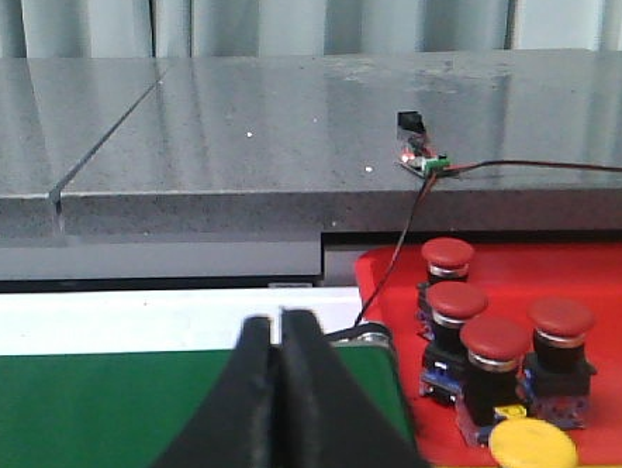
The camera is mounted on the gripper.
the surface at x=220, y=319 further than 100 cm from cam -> No
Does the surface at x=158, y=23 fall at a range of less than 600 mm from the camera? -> No
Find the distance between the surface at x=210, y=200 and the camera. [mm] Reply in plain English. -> The distance from the camera to the surface at x=210, y=200 is 568 mm.
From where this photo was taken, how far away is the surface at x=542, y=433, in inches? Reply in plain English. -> The range from the camera to the surface at x=542, y=433 is 13.3 in.
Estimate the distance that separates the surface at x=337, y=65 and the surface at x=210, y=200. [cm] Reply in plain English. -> The surface at x=337, y=65 and the surface at x=210, y=200 sit about 54.2 cm from each other.
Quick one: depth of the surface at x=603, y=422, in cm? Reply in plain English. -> The surface at x=603, y=422 sits 46.0 cm from the camera.
